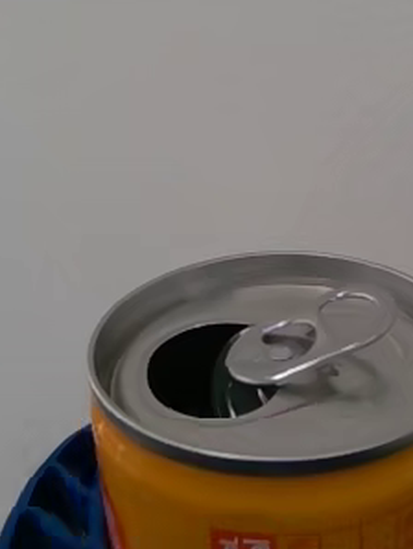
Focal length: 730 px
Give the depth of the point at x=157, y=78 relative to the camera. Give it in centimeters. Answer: 21.9 cm
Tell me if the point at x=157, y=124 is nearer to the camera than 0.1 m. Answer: no
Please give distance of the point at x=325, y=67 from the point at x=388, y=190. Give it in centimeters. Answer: 3.7 cm
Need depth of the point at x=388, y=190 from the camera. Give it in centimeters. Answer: 19.0 cm
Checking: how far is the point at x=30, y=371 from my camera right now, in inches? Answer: 12.8 in
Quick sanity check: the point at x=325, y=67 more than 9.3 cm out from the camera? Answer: yes
